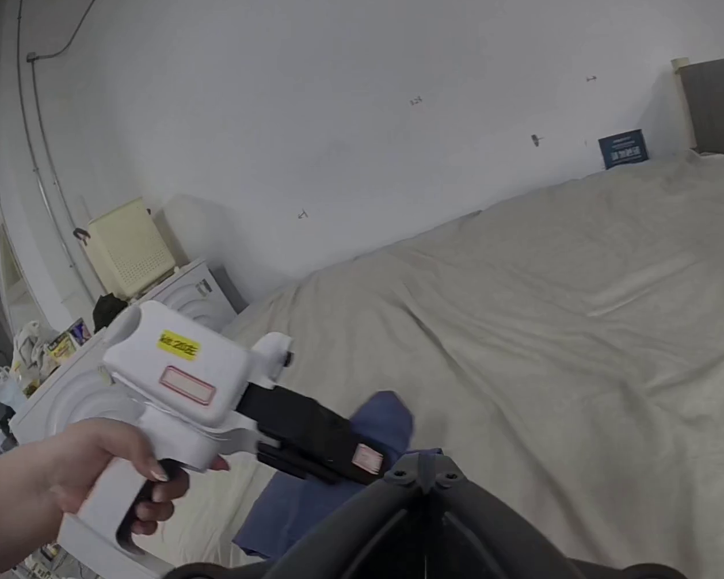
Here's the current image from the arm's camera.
Question: Find how much deeper the surface at (396, 221) is than the surface at (524, 174) in this image.
Options: 0.43 meters | 0.26 meters | 0.16 meters
Answer: 0.26 meters

Question: Work out whether the surface at (572, 155) or the surface at (199, 311) is the more distant one.
Options: the surface at (572, 155) | the surface at (199, 311)
Answer: the surface at (199, 311)

Question: What depth would a depth sensor at the camera report for the surface at (197, 277)?
Options: 0.63 meters | 1.53 meters | 0.40 meters | 0.98 meters
Answer: 1.53 meters

Question: checking depth order, the surface at (397, 494) or the surface at (306, 118) nearer the camera?
Options: the surface at (397, 494) | the surface at (306, 118)
Answer: the surface at (397, 494)

Question: how far apart the surface at (572, 155) and the surface at (524, 174)
Options: 0.19 meters | 0.40 meters
Answer: 0.19 meters

